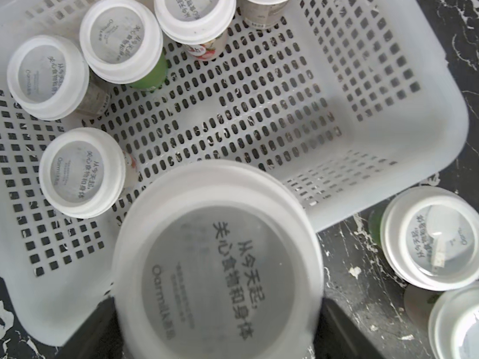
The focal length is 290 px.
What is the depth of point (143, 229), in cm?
8.9
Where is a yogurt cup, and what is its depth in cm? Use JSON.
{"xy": [218, 283], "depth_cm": 9.1}
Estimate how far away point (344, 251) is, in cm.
29.2
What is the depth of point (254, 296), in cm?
9.2
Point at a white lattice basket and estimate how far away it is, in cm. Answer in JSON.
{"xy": [443, 147], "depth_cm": 19.4}
